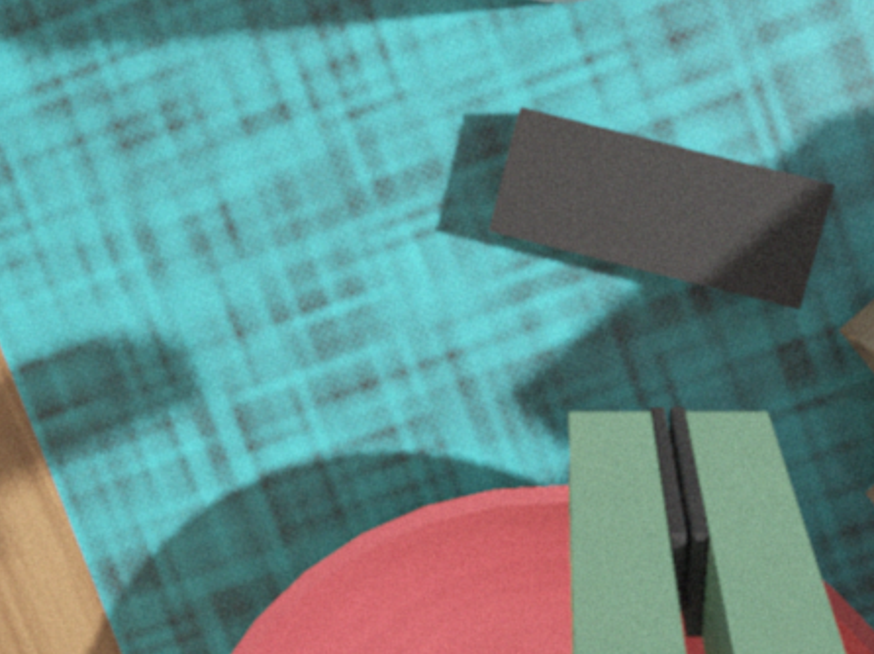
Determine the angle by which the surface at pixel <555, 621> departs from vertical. 88 deg.
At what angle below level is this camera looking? 81 deg.
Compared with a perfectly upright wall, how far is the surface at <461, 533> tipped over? 33 deg.
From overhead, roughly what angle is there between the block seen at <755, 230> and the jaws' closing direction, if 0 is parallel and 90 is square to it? 14 deg.
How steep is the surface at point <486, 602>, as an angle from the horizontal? 33 deg.
